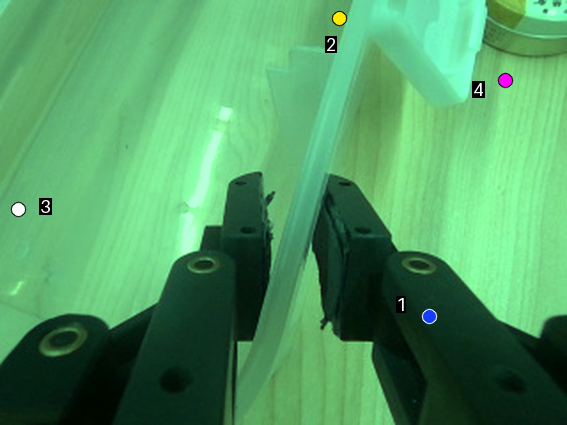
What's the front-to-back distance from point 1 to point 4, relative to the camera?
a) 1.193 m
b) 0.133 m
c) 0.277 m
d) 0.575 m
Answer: b
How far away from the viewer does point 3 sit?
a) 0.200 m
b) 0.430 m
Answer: a
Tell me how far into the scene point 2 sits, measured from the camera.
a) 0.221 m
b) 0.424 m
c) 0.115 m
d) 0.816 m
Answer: a
